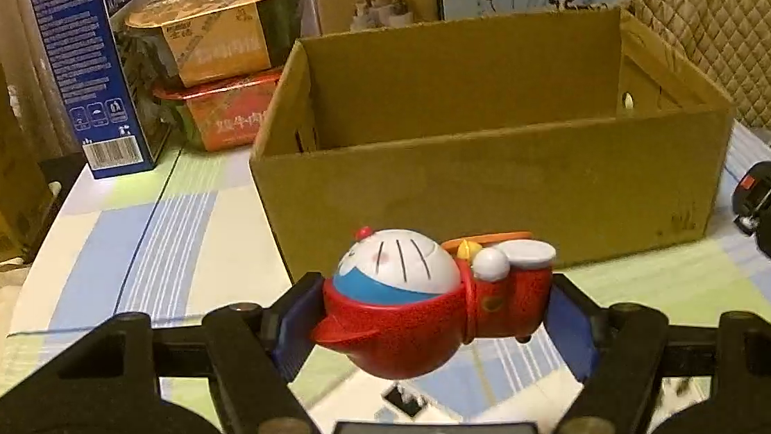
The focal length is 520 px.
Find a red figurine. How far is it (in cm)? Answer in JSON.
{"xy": [404, 301], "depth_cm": 12.8}
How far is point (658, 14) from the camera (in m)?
0.750
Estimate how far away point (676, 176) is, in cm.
34.8
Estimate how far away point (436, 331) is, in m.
0.130
